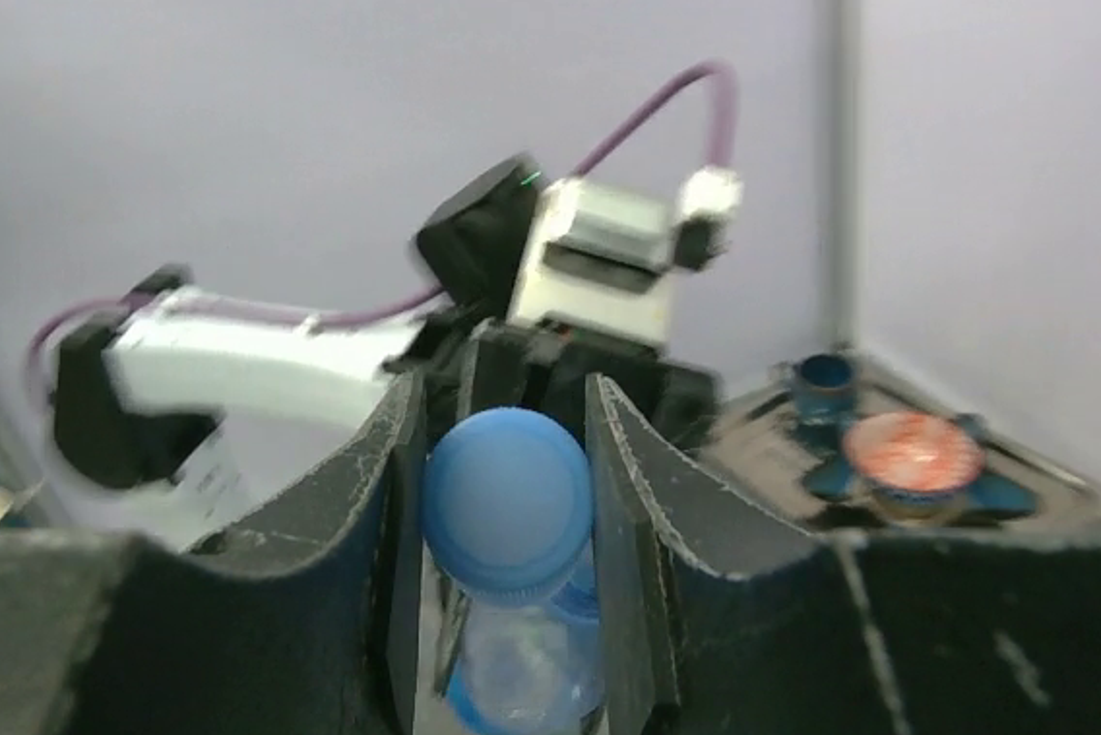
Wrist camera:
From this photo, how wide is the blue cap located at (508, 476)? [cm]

roughly 1.9 cm

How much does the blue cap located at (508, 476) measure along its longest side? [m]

roughly 0.028 m

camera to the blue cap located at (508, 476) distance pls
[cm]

roughly 10.4 cm

